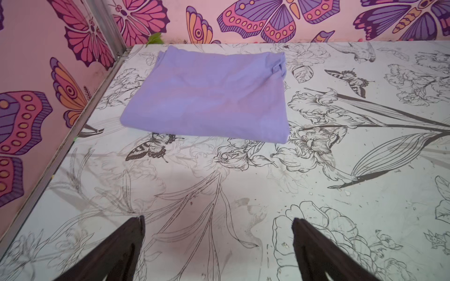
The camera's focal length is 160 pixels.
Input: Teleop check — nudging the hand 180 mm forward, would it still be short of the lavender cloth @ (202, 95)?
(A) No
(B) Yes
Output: B
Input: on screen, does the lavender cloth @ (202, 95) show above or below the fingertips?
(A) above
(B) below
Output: A
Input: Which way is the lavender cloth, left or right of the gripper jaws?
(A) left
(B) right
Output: A
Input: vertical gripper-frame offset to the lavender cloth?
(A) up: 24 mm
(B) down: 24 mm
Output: A
